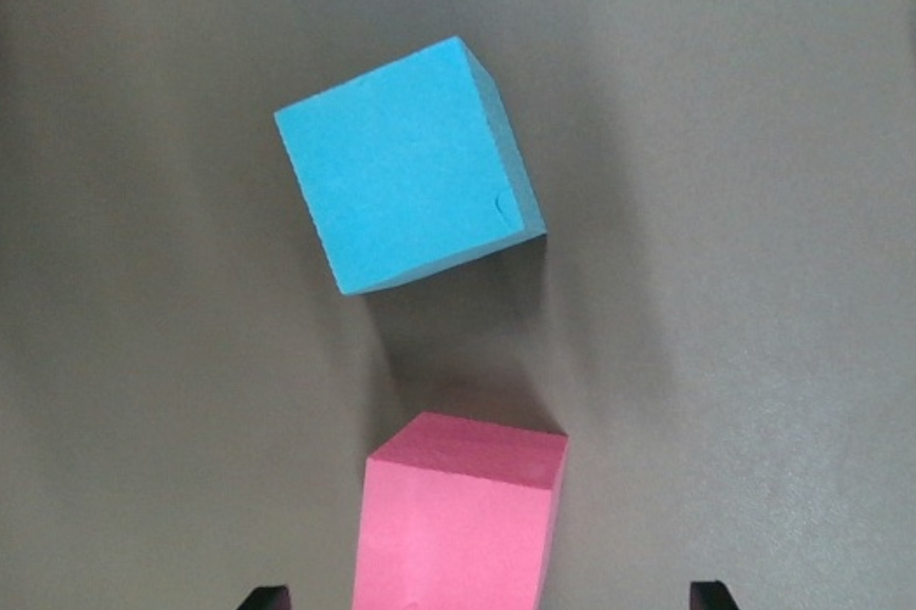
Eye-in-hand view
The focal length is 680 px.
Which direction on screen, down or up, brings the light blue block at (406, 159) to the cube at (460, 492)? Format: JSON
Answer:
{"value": "down"}
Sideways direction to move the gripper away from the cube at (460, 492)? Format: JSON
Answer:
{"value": "right"}
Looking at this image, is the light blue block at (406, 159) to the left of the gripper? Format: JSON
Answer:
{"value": true}
